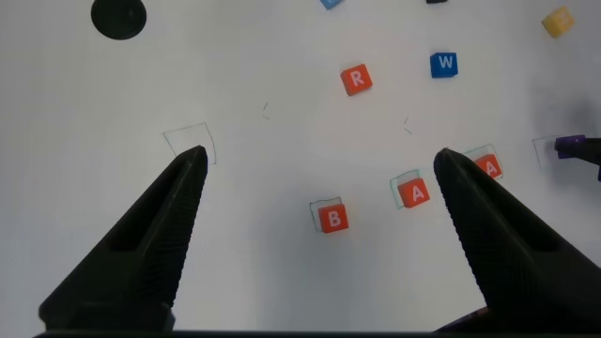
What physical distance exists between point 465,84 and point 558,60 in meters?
0.17

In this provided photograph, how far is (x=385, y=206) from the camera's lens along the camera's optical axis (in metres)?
0.39

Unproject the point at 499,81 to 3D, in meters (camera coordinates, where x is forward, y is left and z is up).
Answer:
(0.428, -0.291, 0.124)

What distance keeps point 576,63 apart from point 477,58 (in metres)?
0.17

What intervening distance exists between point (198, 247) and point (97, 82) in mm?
218

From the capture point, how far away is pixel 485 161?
0.40m

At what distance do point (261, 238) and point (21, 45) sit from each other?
338mm

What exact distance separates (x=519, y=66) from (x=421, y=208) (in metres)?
0.26

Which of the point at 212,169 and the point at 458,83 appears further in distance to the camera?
the point at 458,83

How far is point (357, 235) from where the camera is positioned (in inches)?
14.90

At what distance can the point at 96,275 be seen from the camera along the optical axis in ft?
0.22

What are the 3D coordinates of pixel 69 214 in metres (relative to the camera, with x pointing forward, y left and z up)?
(0.324, 0.244, -0.050)

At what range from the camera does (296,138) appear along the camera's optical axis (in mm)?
372

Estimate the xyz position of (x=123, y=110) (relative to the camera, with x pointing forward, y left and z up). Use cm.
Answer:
(34.0, 19.3, 6.5)

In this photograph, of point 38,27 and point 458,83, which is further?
point 458,83

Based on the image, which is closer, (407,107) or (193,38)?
(193,38)

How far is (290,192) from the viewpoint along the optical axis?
367 millimetres

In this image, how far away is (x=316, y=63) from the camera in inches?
15.03

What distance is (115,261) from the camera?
71mm

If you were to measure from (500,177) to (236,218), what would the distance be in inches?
14.35

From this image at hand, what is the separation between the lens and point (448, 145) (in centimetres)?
40.7
